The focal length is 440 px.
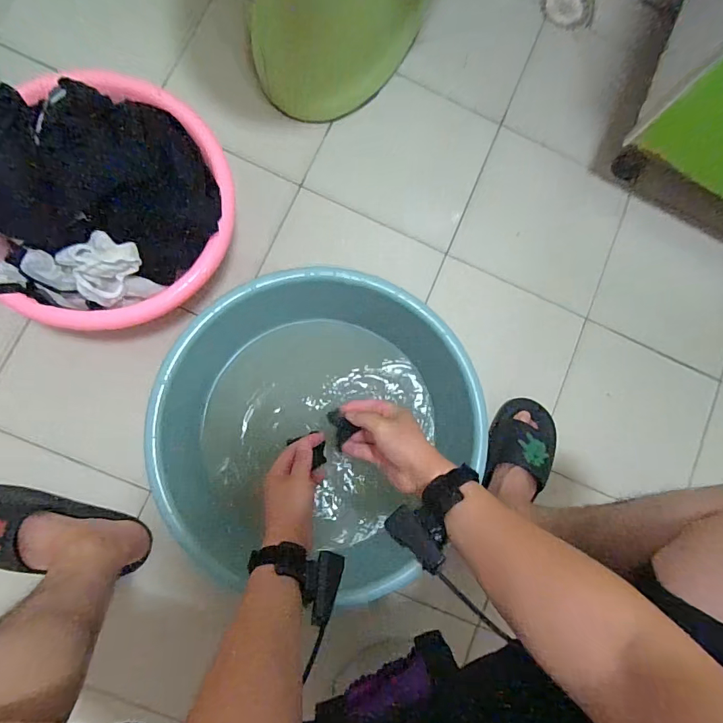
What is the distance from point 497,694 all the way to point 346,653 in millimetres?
370

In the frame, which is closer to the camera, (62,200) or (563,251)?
(62,200)

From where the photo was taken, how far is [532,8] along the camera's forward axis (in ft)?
3.202

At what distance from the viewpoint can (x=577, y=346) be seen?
833 millimetres

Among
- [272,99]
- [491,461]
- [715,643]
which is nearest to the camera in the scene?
[715,643]

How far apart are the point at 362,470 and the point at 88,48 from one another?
1050 mm

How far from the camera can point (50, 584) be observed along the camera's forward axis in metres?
0.474

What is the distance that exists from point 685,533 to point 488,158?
755 millimetres

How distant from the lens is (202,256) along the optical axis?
651mm

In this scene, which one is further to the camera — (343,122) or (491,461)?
(343,122)

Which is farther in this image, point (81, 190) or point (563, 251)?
point (563, 251)

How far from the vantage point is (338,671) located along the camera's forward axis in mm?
667

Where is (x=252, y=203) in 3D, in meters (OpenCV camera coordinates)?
(-0.190, -0.272, 0.784)

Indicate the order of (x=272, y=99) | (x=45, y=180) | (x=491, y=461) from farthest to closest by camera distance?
(x=272, y=99) → (x=491, y=461) → (x=45, y=180)

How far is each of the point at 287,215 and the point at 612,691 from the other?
788 millimetres

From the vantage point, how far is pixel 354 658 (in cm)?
68.1

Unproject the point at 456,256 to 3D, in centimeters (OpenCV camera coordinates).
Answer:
(18.4, -20.1, 86.0)

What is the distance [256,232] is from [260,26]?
33.9 centimetres

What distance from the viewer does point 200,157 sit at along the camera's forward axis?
2.173 feet

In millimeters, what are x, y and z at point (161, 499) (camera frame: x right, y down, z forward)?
(-256, 177, 552)

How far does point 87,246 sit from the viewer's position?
0.595 metres

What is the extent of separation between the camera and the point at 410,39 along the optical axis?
873 millimetres

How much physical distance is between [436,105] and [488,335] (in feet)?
1.533
